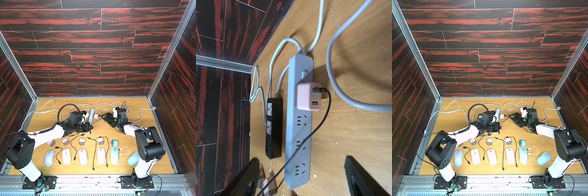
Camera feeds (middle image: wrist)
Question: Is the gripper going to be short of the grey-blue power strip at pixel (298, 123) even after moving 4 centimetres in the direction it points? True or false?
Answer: True.

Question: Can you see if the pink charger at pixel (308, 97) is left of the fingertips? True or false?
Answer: False.

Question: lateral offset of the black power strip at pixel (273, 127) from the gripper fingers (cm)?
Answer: Left 7.2 centimetres.

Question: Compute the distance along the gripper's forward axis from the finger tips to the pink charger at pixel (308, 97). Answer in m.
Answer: ~0.092 metres.

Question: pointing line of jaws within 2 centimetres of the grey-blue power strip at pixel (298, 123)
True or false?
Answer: False.

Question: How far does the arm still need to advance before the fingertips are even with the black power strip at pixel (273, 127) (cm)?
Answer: ~18.7 centimetres.

